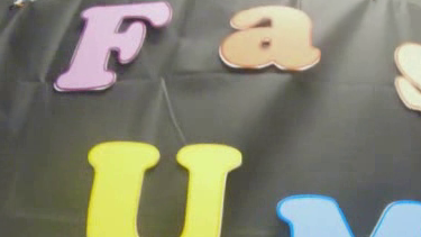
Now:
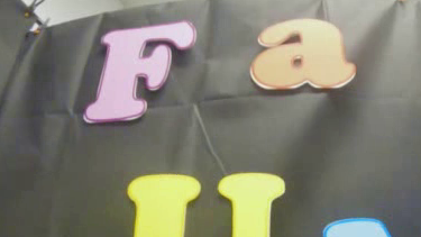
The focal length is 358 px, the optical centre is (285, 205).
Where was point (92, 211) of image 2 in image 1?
[52, 175]
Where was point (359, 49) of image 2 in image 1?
[327, 38]
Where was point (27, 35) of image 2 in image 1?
[11, 7]
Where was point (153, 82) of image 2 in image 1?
[125, 56]
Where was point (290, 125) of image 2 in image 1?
[253, 102]
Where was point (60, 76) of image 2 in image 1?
[36, 47]
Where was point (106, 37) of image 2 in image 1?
[85, 12]
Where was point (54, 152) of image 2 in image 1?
[22, 117]
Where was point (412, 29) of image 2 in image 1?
[381, 23]
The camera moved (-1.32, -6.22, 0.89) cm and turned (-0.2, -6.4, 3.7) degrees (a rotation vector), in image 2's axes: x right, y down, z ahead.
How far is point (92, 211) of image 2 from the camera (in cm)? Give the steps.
In image 1: (52, 175)
Lens distortion: too large to triangulate
Depth by eye ≈ 75.0 cm
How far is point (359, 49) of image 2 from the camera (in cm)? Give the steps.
In image 1: (327, 38)
Lens distortion: too large to triangulate
Depth by eye ≈ 80.4 cm
